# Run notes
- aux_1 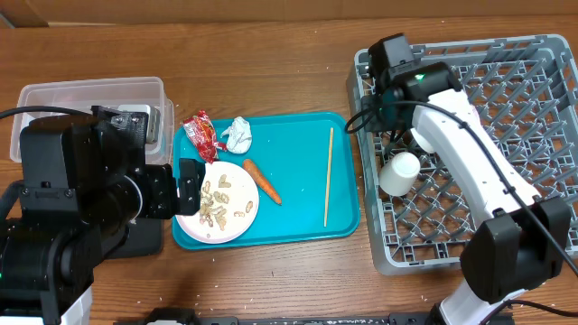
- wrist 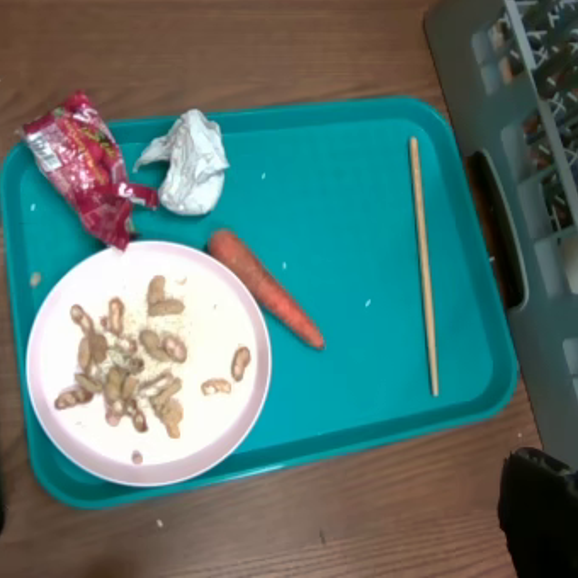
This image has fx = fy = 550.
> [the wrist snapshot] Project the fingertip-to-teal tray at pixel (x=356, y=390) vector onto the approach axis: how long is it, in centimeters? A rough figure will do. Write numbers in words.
thirty-one centimetres
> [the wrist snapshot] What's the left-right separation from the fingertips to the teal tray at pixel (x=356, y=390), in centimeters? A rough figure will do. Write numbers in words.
right ten centimetres
